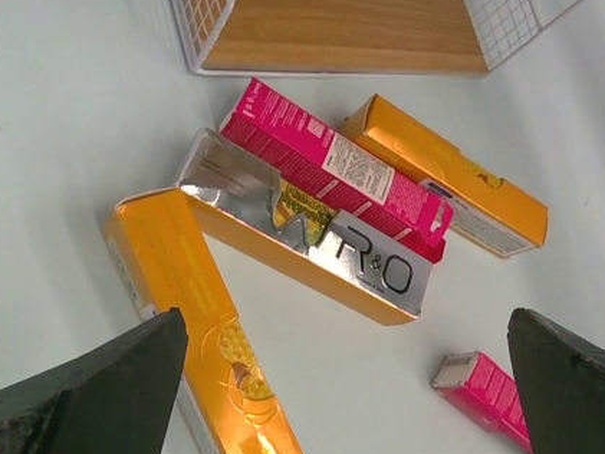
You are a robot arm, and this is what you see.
Moving sideways, through which edge could the smaller pink carton at (472, 382) leave the frame only after the longer trip: left or right?
(1) left (2) right
1
If the photo were flipped horizontally, which side would the smaller pink carton at (472, 382) be on, right or left?
(1) right (2) left
2
